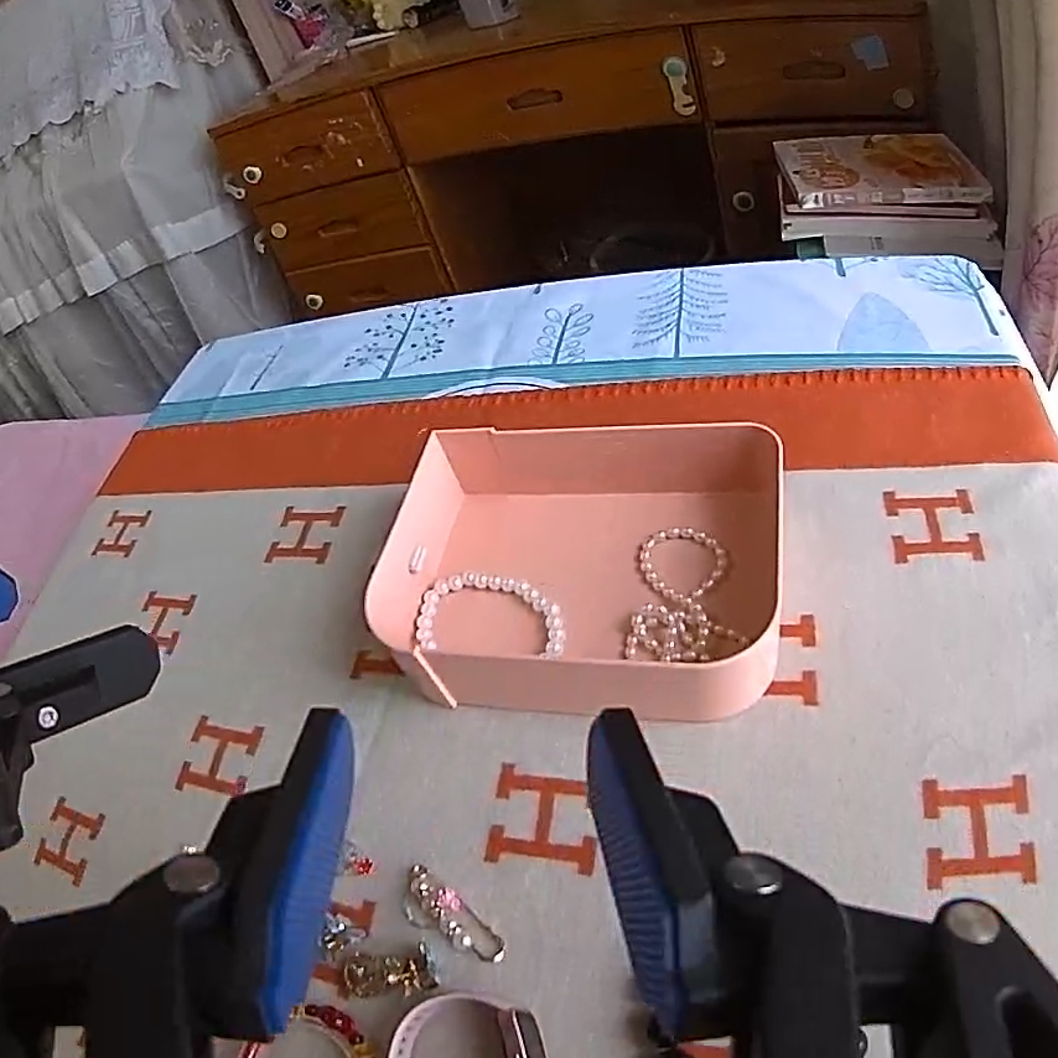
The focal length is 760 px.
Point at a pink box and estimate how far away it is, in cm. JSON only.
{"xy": [559, 508], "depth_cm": 39.6}
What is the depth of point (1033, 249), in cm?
53.3
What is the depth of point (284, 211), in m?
1.279
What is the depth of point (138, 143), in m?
1.183
